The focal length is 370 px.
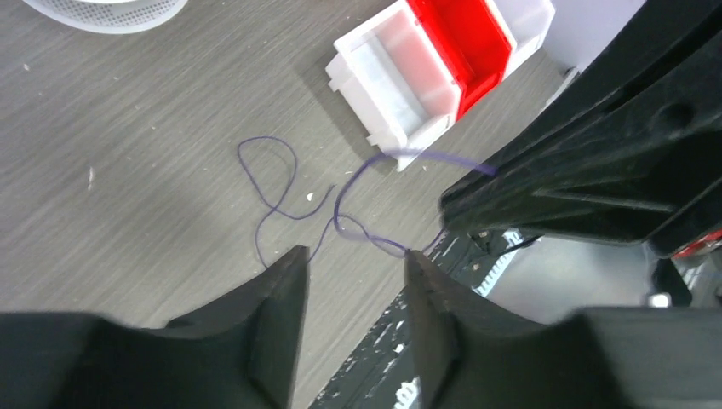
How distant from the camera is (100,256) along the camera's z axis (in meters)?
0.39

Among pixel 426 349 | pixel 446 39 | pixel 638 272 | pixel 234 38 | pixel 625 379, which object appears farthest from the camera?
pixel 638 272

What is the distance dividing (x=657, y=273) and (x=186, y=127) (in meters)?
0.94

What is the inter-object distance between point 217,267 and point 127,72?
0.24 metres

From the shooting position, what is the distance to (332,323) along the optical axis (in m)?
0.49

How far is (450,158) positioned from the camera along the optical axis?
1.911 feet

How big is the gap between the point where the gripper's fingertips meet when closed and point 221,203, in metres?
0.34

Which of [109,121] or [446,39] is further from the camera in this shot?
[446,39]

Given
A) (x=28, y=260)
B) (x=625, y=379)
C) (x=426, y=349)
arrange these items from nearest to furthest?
(x=625, y=379) → (x=426, y=349) → (x=28, y=260)

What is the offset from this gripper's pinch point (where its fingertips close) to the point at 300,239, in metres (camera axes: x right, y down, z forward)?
(-0.075, 0.025, 0.330)

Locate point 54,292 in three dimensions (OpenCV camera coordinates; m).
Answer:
(-0.314, 0.088, 0.373)

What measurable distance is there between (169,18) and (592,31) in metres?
0.67

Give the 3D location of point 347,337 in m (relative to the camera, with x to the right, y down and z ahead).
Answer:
(-0.018, 0.179, 0.502)

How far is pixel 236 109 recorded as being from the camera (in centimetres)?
45.1

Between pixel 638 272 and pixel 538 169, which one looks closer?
pixel 538 169

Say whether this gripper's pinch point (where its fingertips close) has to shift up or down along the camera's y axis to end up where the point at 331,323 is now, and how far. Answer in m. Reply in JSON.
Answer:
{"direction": "down", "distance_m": 0.138}

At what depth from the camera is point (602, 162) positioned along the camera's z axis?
0.12 meters

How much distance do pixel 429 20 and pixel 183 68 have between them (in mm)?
365

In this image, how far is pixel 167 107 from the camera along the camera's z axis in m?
0.42

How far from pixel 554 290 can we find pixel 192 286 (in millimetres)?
601

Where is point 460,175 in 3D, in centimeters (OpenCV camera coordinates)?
(15.9, -5.1, 58.8)

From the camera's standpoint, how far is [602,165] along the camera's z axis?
0.412ft

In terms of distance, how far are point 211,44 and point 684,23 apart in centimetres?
45.8

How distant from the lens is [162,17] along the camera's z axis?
16.49 inches

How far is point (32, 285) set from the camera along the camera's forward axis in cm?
36.6

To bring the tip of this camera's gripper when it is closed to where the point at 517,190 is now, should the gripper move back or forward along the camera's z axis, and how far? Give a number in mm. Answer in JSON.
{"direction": "back", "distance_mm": 18}
